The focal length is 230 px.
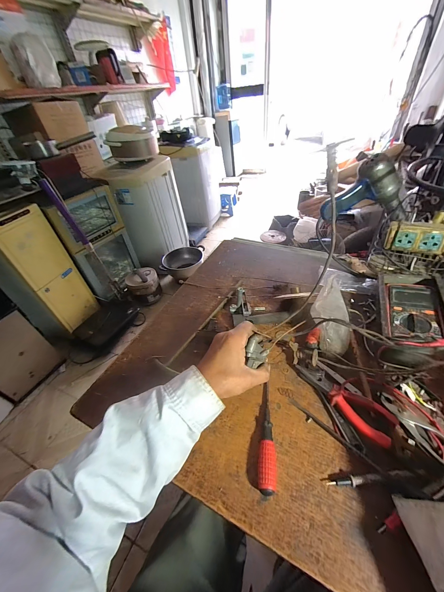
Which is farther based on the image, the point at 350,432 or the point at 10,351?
the point at 10,351

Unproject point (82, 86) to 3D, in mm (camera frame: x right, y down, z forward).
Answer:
(-923, -1387, 1543)

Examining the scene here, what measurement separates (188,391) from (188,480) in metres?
0.126

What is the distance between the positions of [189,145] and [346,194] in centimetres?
187.9

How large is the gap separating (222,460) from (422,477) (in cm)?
24.9

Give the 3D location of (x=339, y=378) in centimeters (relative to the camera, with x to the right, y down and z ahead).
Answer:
(19.7, 13.7, 38.8)

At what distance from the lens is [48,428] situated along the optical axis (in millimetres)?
1084

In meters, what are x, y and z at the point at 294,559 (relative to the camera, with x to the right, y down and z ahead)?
(0.079, 0.287, 0.254)

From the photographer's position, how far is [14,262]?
35.87 inches

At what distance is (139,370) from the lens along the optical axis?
1.386ft

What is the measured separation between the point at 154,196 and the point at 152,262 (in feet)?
1.481

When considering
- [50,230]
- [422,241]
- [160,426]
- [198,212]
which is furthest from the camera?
[198,212]

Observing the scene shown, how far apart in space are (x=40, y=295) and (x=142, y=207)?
79.4cm

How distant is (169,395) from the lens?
0.296 m

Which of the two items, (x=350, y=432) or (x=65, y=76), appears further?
(x=65, y=76)

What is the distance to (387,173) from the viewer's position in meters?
0.458

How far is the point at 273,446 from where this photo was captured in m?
0.317

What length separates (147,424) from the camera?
28.0 cm

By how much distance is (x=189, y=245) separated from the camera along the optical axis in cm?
208.7

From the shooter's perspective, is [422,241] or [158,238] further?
[158,238]

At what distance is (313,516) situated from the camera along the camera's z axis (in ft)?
0.909

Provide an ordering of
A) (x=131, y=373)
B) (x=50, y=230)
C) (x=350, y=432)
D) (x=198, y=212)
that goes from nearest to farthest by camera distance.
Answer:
(x=350, y=432) < (x=131, y=373) < (x=50, y=230) < (x=198, y=212)

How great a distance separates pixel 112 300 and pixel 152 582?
1.378 m
